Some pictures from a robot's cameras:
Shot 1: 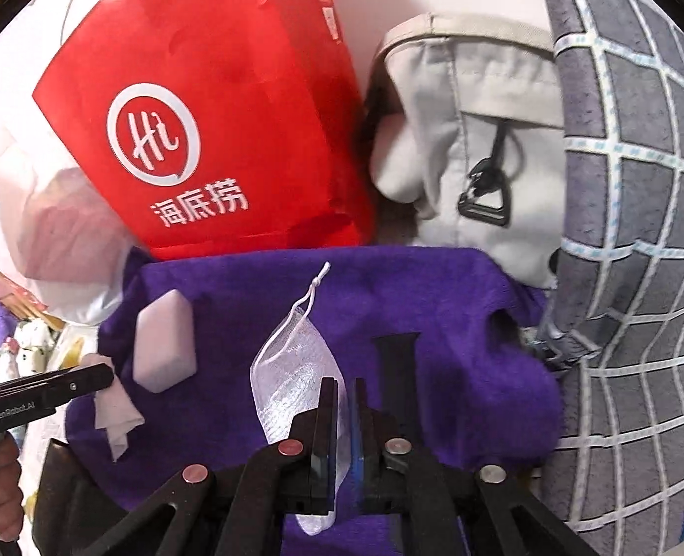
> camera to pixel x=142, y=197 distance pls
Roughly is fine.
Pixel x=142, y=197 lies at roughly 21 centimeters from the camera.
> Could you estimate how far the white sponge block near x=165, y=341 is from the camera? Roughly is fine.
From the look of it, the white sponge block near x=165, y=341 is 20 centimeters from the camera.
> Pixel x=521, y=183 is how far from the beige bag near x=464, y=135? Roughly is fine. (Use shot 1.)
The Euclidean distance from the beige bag near x=464, y=135 to pixel x=521, y=183 measures 4 centimeters.
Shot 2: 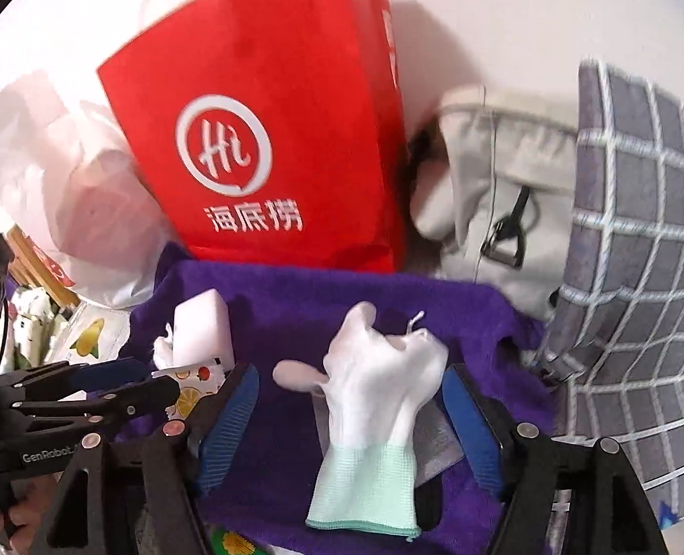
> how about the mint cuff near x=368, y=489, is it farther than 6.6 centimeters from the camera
Yes
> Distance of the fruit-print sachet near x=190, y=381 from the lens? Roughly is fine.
The fruit-print sachet near x=190, y=381 is at a depth of 22 centimeters.
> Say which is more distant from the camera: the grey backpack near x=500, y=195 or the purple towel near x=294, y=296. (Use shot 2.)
As for the grey backpack near x=500, y=195 and the purple towel near x=294, y=296, the farther away is the purple towel.
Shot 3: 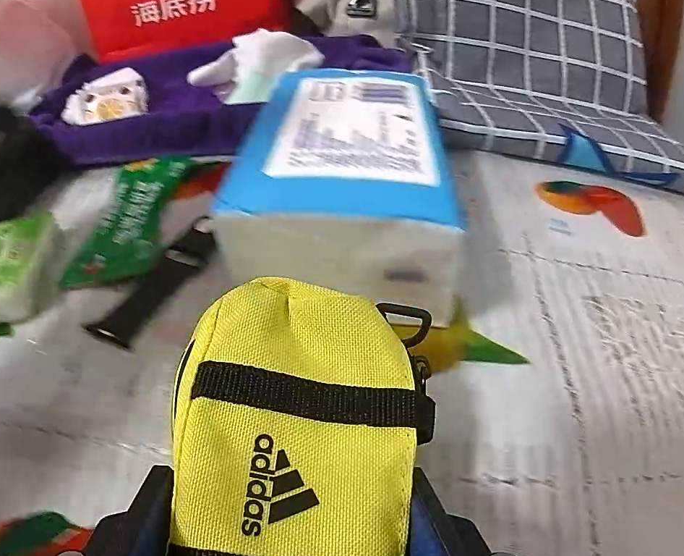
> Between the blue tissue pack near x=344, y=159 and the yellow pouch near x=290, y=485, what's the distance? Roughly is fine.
Going straight from the blue tissue pack near x=344, y=159 to the yellow pouch near x=290, y=485 covers 12 centimeters.
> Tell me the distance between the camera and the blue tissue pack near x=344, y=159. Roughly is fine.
In this image, the depth of the blue tissue pack near x=344, y=159 is roughly 17 centimeters.
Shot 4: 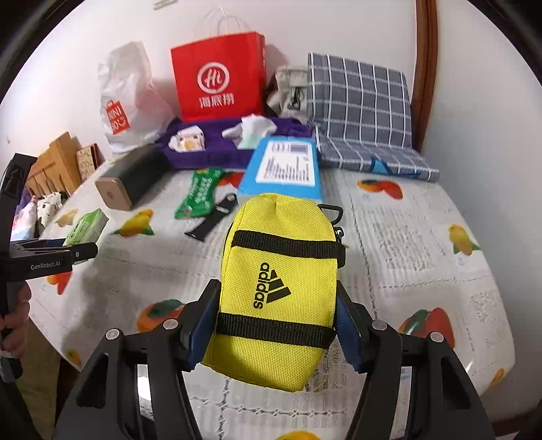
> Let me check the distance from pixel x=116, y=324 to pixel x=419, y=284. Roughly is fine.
The real-world distance between pixel x=116, y=324 and pixel x=419, y=284 is approximately 33 centimeters.
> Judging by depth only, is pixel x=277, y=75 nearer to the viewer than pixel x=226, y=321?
No
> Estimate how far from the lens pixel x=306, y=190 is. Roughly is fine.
Measured from the camera, pixel x=306, y=190 is 21 centimeters away.
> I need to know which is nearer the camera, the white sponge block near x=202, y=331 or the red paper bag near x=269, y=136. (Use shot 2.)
Of the white sponge block near x=202, y=331 and the red paper bag near x=269, y=136, the lower depth value goes to the red paper bag.
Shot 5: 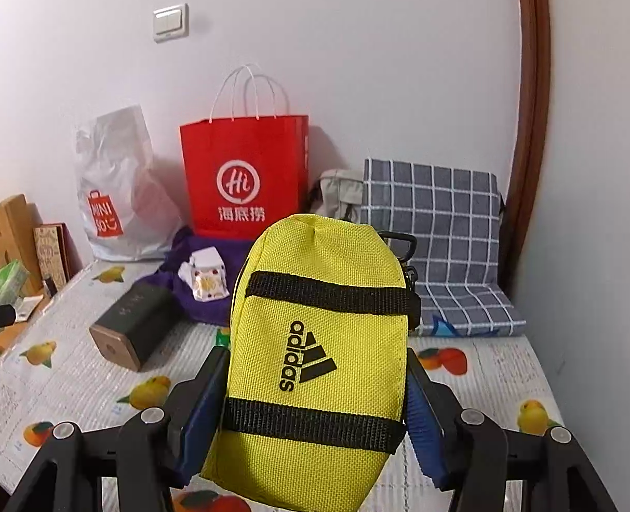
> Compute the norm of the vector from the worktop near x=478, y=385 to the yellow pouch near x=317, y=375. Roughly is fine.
The straight-line distance between the worktop near x=478, y=385 and the yellow pouch near x=317, y=375 is 37 centimeters.
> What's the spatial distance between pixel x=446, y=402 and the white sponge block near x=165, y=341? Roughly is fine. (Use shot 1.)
Straight-line distance, pixel x=446, y=402 to the white sponge block near x=165, y=341: 20 centimeters.
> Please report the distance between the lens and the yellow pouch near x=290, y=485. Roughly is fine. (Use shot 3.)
From the look of it, the yellow pouch near x=290, y=485 is 9 centimeters from the camera.
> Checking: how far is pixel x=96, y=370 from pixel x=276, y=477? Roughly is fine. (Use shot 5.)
A string stretched from pixel x=96, y=370 to pixel x=276, y=477 would measure 44 centimeters.
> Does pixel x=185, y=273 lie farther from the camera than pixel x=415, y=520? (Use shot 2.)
Yes
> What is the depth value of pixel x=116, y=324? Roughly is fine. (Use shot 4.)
From where the picture was taken, pixel x=116, y=324 is about 16 centimeters away.
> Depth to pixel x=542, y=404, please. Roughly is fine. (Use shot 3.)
The depth of pixel x=542, y=404 is 16 centimeters.
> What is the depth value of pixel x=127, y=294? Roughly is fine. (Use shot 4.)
Pixel x=127, y=294 sits 18 centimeters from the camera.
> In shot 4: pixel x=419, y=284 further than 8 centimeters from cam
Yes
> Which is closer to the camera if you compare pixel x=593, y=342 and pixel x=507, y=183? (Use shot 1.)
Between pixel x=507, y=183 and pixel x=593, y=342, the nearer to the camera turns out to be pixel x=593, y=342.
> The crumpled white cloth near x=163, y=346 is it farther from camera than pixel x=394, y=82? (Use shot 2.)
Yes
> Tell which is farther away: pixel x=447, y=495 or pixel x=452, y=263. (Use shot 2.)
Of pixel x=447, y=495 and pixel x=452, y=263, the one sitting further away is pixel x=452, y=263.
